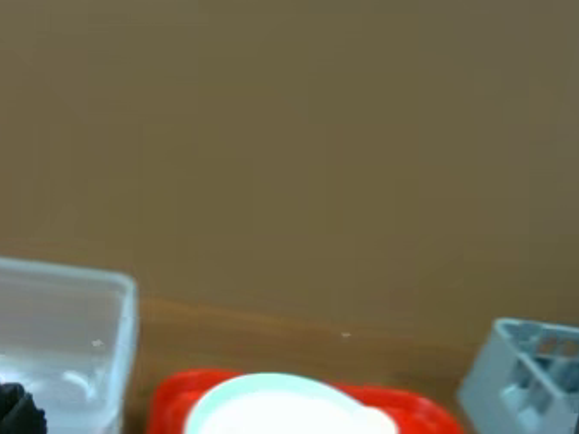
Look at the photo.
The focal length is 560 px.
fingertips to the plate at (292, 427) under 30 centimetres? nope
